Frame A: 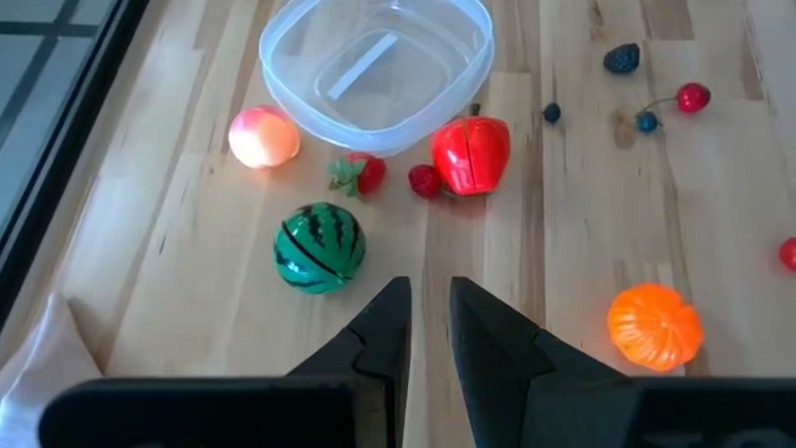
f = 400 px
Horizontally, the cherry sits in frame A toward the right.
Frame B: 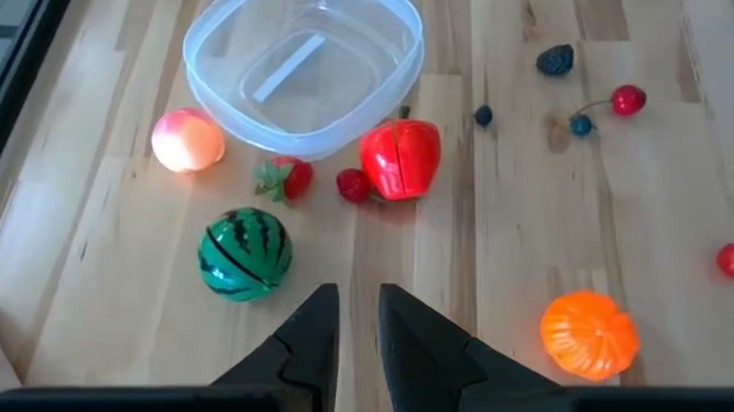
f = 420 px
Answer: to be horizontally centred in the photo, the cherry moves left.
